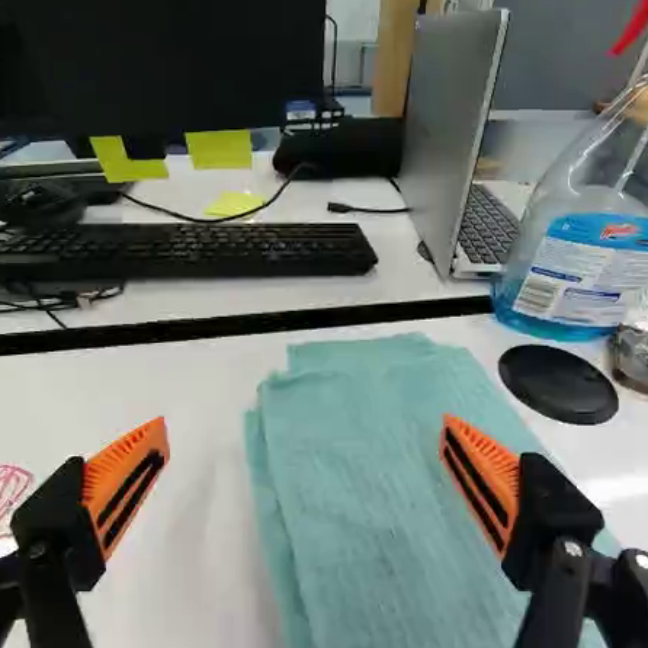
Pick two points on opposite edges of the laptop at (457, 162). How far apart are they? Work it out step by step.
Actual size ~ 25.8 cm
Endpoints: (451, 14), (462, 276)
Size in pixels = sqrt((462 - 451)**2 + (276 - 14)**2) = 262 px
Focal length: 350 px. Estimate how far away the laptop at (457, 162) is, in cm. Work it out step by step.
Depth = focal length * actual size / size in pixels = 350 * 25.8 / 262 = 34.5 cm
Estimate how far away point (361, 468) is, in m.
0.223
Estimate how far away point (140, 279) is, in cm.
40.4
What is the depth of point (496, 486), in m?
0.128
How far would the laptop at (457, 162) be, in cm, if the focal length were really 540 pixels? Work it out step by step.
Depth = focal length * actual size / size in pixels = 540 * 25.8 / 262 = 53.2 cm
